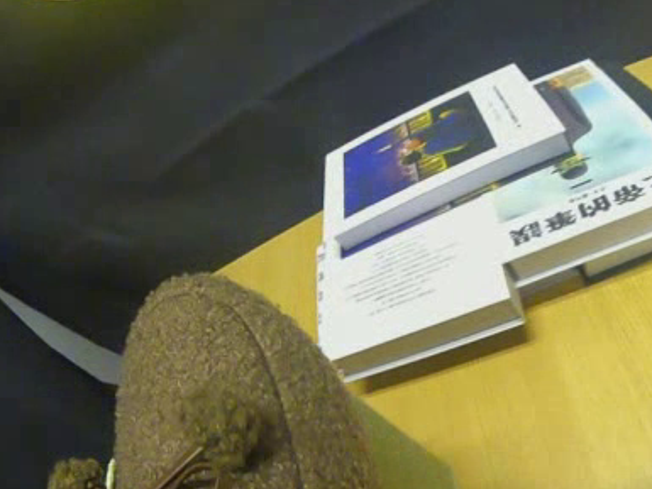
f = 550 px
The spot at pixel (12, 208) is at a depth of 83.4 centimetres.
The spot at pixel (593, 373) is at a depth of 35.9 centimetres.
The spot at pixel (88, 60) is at a depth of 68.3 centimetres.
The spot at pixel (322, 144) is at a depth of 78.2 centimetres.
